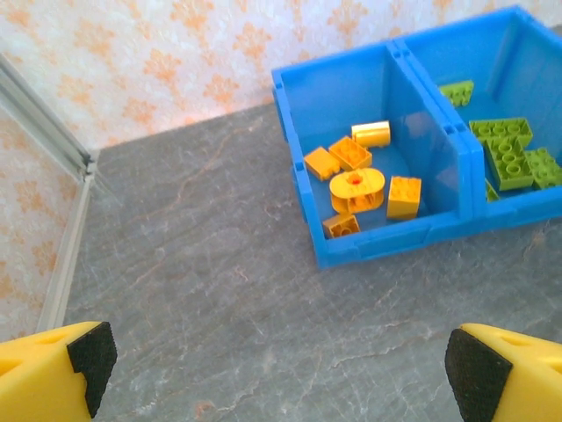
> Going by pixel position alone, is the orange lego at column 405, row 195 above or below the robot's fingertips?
above
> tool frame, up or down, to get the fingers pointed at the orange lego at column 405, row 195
down
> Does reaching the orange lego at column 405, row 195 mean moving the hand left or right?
right
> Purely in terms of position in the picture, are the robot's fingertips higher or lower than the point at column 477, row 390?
higher
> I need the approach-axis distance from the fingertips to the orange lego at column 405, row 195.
around 272mm
